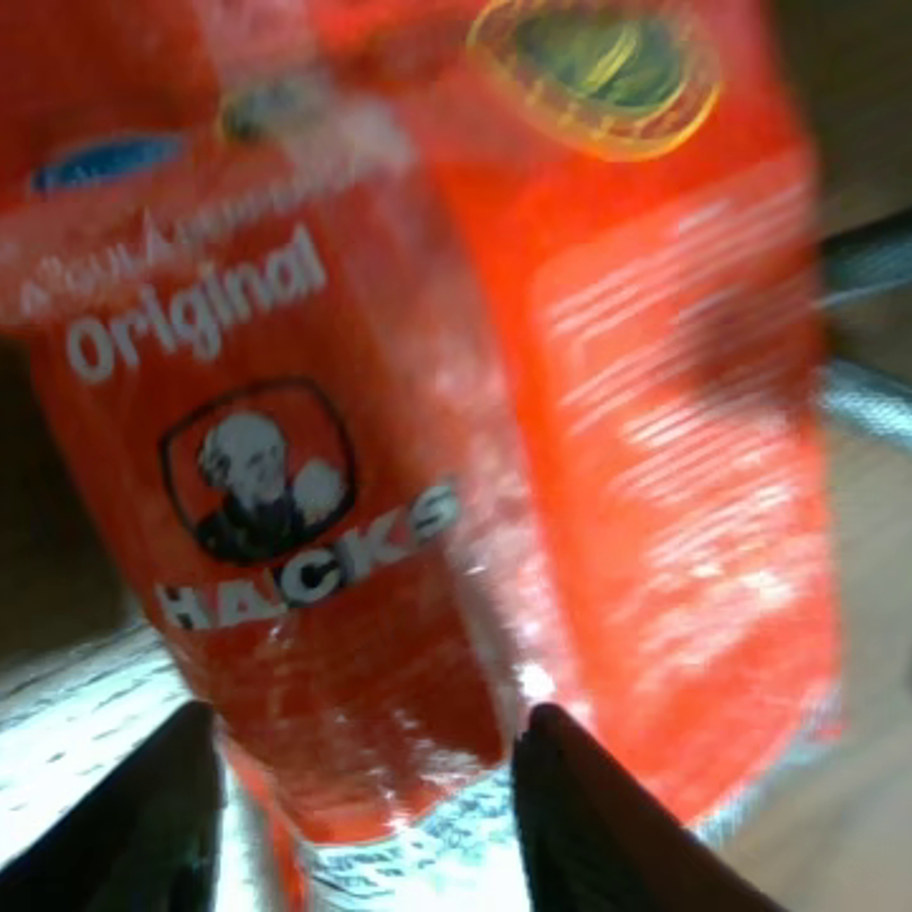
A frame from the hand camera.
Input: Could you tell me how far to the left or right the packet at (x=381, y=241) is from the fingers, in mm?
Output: It comes to 3 mm to the right.
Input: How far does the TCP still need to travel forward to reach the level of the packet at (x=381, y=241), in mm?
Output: Roughly 9 mm ahead of the tips.
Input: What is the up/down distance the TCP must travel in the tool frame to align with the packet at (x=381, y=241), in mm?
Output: Jog 56 mm up.
